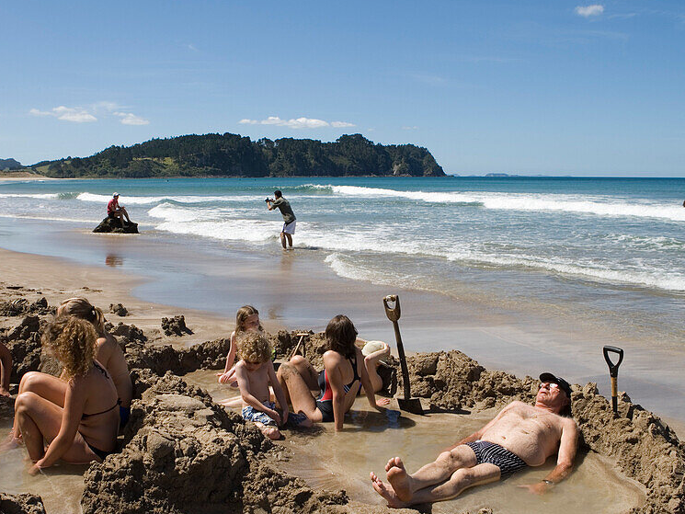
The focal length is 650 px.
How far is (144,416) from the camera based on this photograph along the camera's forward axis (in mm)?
4230

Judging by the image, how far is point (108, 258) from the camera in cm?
1457

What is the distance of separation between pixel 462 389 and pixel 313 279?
661cm

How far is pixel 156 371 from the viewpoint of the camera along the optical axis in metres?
6.20

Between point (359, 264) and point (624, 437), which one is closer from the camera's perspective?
point (624, 437)

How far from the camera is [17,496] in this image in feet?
10.4

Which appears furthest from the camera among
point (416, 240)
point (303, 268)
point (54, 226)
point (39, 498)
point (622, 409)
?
point (54, 226)

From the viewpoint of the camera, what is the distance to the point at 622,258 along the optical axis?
48.2ft

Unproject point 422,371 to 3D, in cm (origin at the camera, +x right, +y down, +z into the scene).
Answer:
(75, 108, 610)

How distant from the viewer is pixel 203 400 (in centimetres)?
449

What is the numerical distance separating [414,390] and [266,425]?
64.1 inches

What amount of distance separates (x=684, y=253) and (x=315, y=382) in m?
13.4

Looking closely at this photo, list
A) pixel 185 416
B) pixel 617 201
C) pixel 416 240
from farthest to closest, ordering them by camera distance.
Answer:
1. pixel 617 201
2. pixel 416 240
3. pixel 185 416

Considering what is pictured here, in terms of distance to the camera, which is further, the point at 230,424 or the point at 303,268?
the point at 303,268

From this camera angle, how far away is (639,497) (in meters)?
4.06

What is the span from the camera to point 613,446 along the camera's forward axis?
4604 mm

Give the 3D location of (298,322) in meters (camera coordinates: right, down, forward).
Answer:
(-0.59, 0.87, 8.60)

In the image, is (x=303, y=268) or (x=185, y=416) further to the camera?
(x=303, y=268)

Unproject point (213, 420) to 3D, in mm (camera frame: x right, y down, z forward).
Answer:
(-824, 1045, 4098)

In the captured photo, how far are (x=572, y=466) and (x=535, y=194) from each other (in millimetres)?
57949

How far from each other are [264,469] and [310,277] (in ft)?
28.4

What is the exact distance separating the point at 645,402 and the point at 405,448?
7.90ft

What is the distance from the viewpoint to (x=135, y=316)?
27.4 ft
